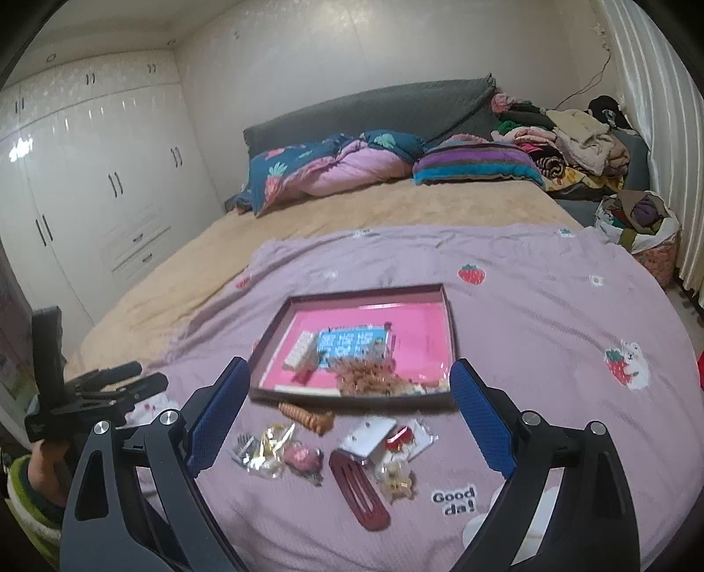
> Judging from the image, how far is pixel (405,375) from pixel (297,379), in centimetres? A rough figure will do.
17 centimetres
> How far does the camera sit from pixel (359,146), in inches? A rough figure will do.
53 inches
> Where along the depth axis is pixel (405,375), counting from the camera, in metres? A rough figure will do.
0.36 metres
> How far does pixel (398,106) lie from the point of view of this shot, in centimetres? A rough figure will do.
169 centimetres
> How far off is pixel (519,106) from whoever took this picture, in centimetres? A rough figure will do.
128 centimetres
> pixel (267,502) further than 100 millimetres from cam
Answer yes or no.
yes
